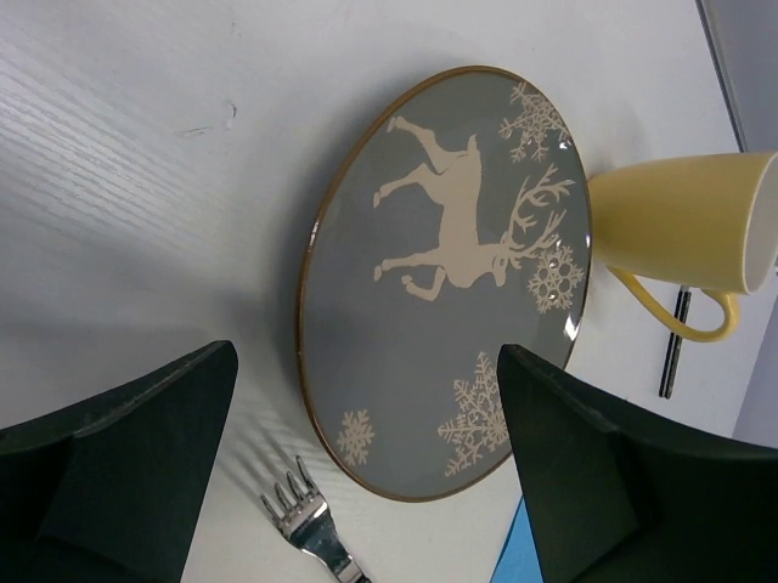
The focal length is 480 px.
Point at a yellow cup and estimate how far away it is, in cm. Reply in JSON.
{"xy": [687, 221], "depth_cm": 26.1}
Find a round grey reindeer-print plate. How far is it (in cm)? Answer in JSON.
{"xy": [450, 252], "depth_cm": 24.2}
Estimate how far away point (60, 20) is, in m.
0.129
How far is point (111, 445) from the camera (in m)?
0.082
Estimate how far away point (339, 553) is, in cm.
23.1
